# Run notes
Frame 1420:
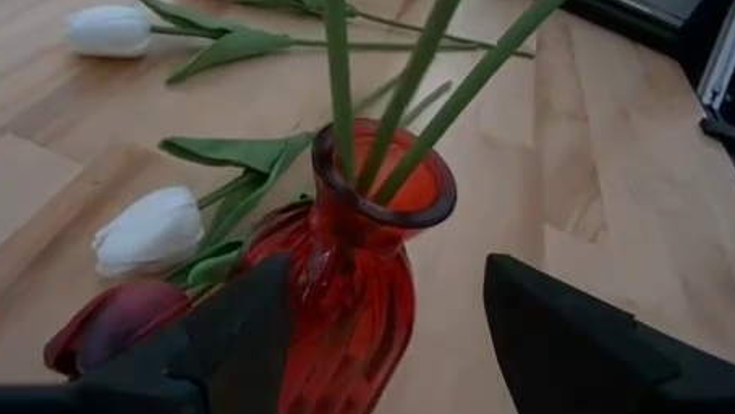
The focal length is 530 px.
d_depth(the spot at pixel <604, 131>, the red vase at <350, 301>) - 30.3 cm
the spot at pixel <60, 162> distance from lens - 23.6 cm
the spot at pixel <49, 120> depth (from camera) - 25.0 cm
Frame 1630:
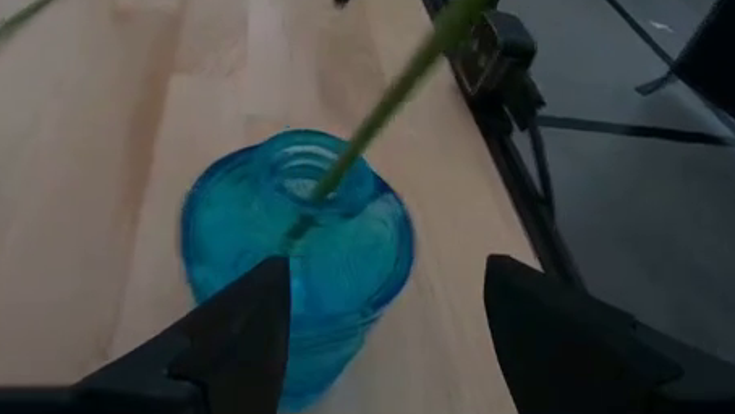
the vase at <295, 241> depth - 13.7 cm
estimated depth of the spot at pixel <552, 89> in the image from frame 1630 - 205.8 cm
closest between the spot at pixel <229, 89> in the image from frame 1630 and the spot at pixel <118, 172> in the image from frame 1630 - The spot at pixel <118, 172> in the image from frame 1630
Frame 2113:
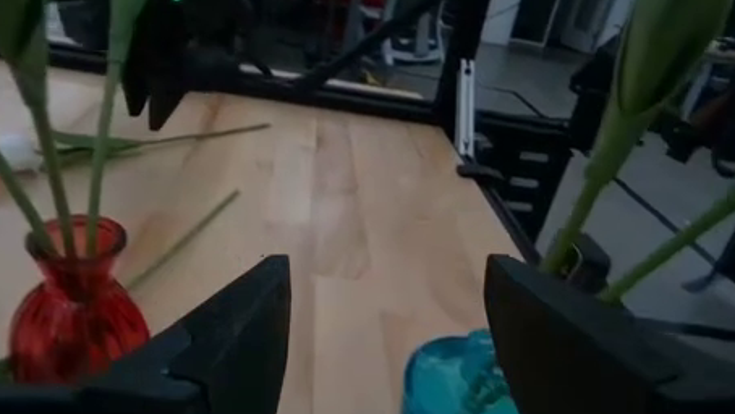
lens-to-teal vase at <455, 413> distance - 20.5 cm
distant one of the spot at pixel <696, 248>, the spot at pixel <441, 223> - The spot at pixel <696, 248>
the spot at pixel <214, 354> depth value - 6.4 cm
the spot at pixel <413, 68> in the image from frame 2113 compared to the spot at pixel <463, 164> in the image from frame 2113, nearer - The spot at pixel <463, 164> in the image from frame 2113
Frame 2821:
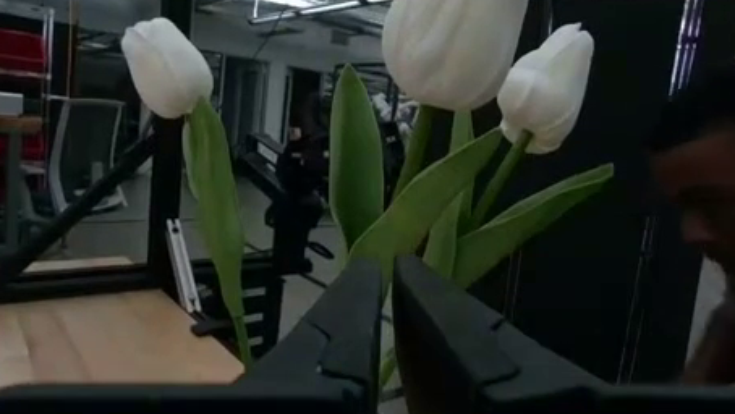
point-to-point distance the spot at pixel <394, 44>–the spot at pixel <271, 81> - 466.6 cm
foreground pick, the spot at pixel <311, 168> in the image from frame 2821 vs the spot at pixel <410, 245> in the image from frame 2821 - The spot at pixel <410, 245> in the image from frame 2821
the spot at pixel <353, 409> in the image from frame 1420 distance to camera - 17.6 cm
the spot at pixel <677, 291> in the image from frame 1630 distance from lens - 145.8 cm
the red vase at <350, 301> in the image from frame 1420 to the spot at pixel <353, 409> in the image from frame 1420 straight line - 5.5 cm
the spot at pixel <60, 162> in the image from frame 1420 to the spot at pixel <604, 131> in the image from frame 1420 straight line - 40.2 cm
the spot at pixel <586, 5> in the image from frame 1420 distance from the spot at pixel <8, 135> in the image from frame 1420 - 63.5 cm
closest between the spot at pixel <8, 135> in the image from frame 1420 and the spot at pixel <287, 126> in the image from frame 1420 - The spot at pixel <8, 135> in the image from frame 1420
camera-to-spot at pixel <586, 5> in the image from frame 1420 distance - 64.4 cm
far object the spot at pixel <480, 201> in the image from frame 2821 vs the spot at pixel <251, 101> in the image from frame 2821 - The spot at pixel <251, 101> in the image from frame 2821
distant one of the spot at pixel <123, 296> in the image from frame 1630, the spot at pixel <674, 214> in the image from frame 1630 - The spot at pixel <674, 214> in the image from frame 1630
